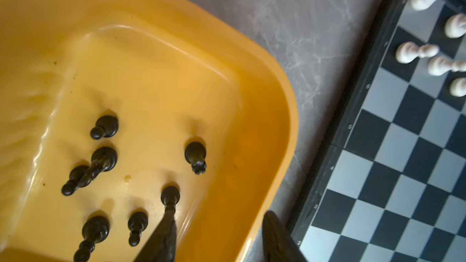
Camera stays still; the black pawn at pixel (95, 230) moves. Right or left to be horizontally centred?
(1) right
(2) left
=> 1
Toward which side of the image, left or right, must the yellow plastic tray at pixel (82, 42) move to be horizontally centred?
(1) right
(2) left
=> 1
Is the yellow plastic tray at pixel (82, 42) found to the left or right of the chessboard at pixel (413, 198) in this wrist-cam image?
(1) right
(2) left
=> 2
If you start at the chessboard at pixel (413, 198) and move toward the yellow plastic tray at pixel (82, 42) in the picture, do you go down or up?
(1) down
(2) up
=> 2
In image coordinates, must the black pawn at pixel (95, 230) move up or down to reach the yellow plastic tray at pixel (82, 42)?
(1) down
(2) up
=> 2
